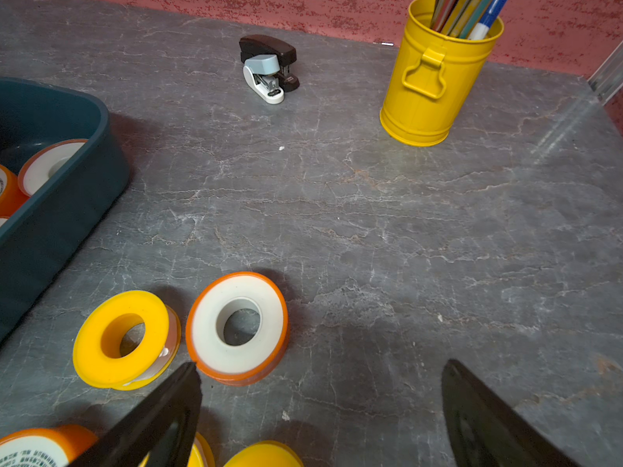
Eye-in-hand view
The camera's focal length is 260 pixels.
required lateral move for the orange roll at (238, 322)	Left.
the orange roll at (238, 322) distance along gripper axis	94 mm.
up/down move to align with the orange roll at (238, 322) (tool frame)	Down 70 mm.
